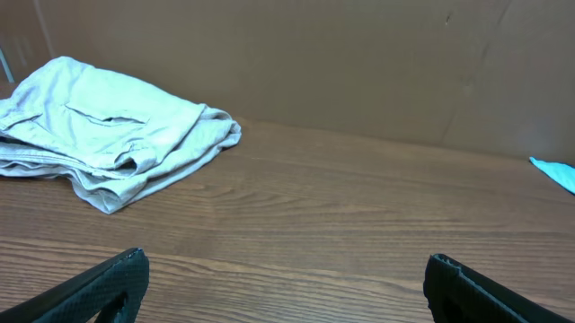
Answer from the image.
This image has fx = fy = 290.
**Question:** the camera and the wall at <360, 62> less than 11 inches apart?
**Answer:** No.

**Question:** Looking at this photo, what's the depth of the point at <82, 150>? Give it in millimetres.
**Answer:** 368 millimetres.

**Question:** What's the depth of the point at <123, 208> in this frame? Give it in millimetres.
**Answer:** 334 millimetres.

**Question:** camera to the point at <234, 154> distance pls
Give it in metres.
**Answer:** 0.480 metres.

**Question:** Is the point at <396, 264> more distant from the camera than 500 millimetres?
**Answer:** No.

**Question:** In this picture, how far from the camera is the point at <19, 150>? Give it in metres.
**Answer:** 0.340 metres.

